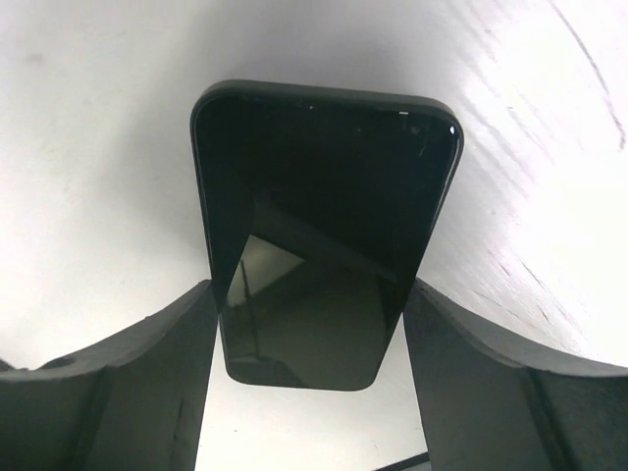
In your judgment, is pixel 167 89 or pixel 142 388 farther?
pixel 167 89

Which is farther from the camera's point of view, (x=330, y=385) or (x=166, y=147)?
(x=330, y=385)

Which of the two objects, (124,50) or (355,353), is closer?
(124,50)

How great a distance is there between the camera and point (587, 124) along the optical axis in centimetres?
11.1

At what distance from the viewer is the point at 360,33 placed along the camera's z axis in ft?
0.347

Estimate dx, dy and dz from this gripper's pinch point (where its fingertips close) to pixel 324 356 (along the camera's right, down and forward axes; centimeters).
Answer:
(0.5, 3.2, 1.3)

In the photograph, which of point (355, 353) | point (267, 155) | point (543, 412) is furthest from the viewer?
point (355, 353)

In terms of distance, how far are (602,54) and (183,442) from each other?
153 mm

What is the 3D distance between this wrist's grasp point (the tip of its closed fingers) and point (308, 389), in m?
0.061

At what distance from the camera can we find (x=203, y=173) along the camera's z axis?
0.104 meters

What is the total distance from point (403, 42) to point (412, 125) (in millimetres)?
30

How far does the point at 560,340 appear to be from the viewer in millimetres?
159

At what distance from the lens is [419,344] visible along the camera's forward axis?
4.80 inches

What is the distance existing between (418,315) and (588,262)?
6.8 centimetres

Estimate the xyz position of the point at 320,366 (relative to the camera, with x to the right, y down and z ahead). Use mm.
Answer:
(2, 55, 168)

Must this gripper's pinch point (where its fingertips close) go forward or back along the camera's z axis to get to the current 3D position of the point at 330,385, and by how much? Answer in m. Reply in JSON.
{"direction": "forward", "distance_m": 0.028}

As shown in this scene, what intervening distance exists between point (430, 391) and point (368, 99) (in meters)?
0.084

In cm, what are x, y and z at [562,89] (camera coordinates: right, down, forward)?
(7.0, -4.3, 10.7)

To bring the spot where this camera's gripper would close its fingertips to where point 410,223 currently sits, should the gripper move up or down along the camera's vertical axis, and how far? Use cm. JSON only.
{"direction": "up", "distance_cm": 2.3}

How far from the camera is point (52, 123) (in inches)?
5.23

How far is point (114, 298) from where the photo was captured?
0.179 metres

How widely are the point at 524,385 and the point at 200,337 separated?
9.0 cm

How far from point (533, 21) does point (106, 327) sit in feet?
0.698

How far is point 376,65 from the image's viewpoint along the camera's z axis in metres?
0.110

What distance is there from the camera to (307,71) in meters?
0.113

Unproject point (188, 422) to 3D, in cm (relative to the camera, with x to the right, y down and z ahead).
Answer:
(-3.6, 5.1, 10.7)

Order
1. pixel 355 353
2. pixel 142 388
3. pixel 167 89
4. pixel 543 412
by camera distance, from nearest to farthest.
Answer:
pixel 543 412, pixel 142 388, pixel 167 89, pixel 355 353
